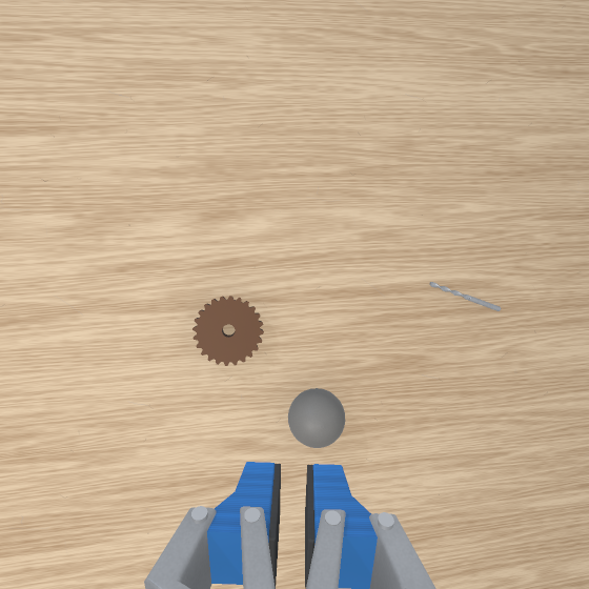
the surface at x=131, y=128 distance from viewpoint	28.6 cm
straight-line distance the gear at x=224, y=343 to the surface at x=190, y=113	16.7 cm
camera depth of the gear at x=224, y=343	27.7 cm
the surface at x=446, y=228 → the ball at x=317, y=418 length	17.6 cm
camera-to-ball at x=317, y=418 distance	26.3 cm
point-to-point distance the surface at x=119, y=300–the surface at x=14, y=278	7.0 cm
